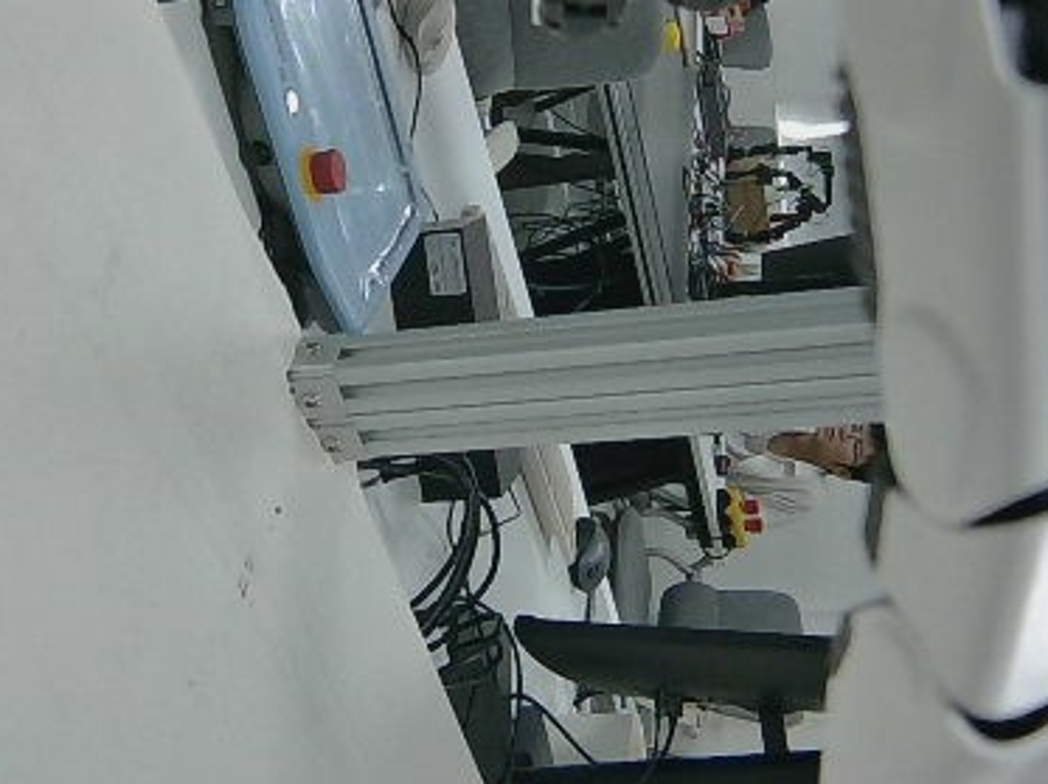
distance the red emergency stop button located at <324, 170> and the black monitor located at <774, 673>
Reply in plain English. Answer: The estimated distance from the black monitor located at <774, 673> to the red emergency stop button located at <324, 170> is 51.1 cm.
